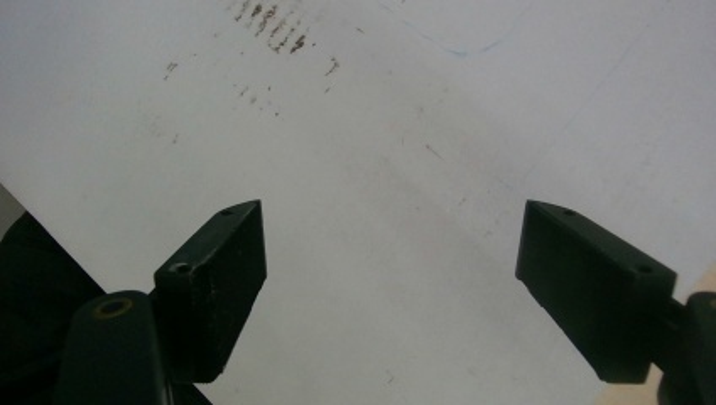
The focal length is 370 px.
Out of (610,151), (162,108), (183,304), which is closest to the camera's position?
(183,304)

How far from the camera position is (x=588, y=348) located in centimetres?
7.9

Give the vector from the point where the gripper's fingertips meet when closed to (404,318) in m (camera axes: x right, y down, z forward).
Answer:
(0.023, 0.071, 0.132)

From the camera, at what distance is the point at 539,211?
94 mm

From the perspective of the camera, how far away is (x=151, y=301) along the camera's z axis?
6.8cm

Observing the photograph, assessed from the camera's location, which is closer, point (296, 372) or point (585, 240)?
point (585, 240)

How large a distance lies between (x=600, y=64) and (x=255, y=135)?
0.801 feet

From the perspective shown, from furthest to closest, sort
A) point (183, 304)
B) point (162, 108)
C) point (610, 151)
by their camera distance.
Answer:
point (162, 108)
point (610, 151)
point (183, 304)

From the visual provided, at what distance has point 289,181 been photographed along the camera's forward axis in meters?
0.27

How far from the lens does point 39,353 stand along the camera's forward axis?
1.168ft

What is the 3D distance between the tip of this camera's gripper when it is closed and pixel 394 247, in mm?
141

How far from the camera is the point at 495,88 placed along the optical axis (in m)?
0.25

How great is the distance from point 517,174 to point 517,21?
0.358ft

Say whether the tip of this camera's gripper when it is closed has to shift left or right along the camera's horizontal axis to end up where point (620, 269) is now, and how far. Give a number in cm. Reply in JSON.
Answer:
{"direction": "right", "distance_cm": 4.1}

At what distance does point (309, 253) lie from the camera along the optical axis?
25.7cm

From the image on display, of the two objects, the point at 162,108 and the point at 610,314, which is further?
the point at 162,108

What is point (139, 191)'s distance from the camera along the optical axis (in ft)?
0.92

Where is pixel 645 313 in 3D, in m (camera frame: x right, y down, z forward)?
(0.054, 0.021, 0.068)

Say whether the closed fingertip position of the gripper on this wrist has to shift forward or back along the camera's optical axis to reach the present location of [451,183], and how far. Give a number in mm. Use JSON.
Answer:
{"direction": "forward", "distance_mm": 137}

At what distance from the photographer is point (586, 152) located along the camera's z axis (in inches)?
9.48

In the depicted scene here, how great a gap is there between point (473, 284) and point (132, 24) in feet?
1.08

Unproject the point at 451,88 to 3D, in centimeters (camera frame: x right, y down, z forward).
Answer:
(6.6, -8.0, 25.7)

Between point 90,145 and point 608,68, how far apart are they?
1.266 feet

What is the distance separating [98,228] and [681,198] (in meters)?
0.41

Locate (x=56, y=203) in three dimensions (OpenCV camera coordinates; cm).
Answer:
(-23.8, 0.1, 28.8)
